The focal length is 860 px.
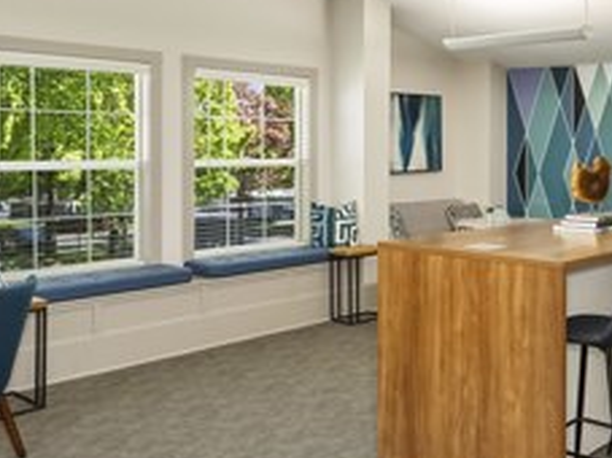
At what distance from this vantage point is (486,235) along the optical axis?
156 inches

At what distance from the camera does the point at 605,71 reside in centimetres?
823

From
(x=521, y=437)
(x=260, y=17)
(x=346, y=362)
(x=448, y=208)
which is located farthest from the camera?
(x=448, y=208)

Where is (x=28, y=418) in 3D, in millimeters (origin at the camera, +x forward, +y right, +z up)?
(5211, -1467, -1041)

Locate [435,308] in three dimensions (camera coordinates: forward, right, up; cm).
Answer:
(353, 53, -33)

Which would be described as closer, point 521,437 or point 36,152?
point 521,437

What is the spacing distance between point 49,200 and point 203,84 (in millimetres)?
1494

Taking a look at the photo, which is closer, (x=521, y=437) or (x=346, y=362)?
(x=521, y=437)

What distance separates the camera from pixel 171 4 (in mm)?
6729

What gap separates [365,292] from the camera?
7.78 metres

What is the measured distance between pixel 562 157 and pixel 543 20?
195 cm

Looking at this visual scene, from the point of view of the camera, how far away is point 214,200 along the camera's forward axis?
7225mm

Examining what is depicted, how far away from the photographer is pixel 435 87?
878 centimetres

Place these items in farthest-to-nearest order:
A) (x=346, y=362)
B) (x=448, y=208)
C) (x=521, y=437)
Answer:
1. (x=448, y=208)
2. (x=346, y=362)
3. (x=521, y=437)

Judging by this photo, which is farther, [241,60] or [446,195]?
[446,195]

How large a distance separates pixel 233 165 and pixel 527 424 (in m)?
4.51

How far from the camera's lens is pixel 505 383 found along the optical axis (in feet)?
10.7

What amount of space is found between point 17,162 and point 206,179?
1460 millimetres

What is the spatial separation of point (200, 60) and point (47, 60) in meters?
1.15

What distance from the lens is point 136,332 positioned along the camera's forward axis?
20.9 feet

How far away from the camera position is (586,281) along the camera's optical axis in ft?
12.5

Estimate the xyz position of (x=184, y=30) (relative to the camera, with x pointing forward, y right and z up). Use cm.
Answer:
(682, -86, 149)

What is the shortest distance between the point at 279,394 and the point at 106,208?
2.09 meters
